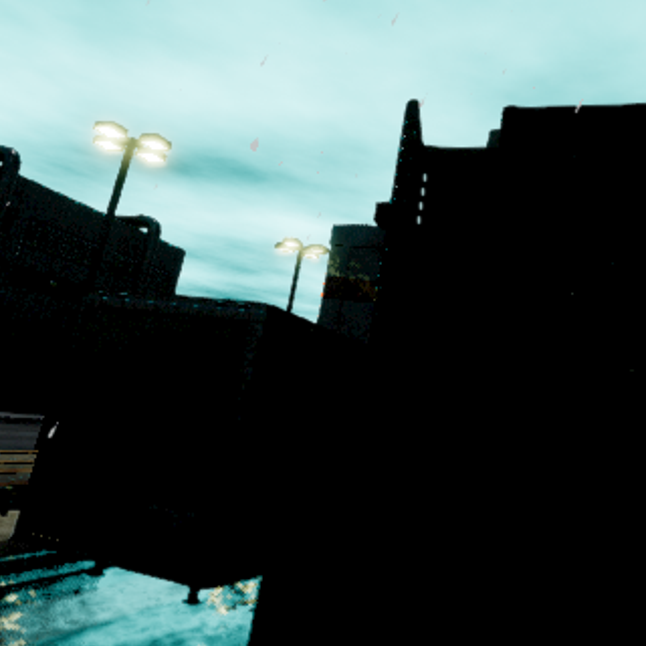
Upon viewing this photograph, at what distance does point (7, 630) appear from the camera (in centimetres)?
937

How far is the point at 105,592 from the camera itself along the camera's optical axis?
11.4m

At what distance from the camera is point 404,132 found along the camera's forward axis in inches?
185

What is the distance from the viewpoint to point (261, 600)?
614 centimetres

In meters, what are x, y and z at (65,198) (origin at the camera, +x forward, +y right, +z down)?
(49.34, -18.10, -9.66)

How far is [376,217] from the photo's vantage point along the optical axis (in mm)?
4355

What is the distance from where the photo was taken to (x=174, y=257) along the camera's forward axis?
198 feet

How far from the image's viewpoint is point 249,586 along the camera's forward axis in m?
12.6

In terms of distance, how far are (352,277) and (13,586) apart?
19548 mm

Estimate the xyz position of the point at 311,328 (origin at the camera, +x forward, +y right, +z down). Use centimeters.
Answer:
(851, -7, -4)

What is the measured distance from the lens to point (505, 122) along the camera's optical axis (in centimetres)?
982

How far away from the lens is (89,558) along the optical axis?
782 centimetres

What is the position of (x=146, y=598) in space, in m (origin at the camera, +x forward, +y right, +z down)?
(11.25, -2.51, 3.97)
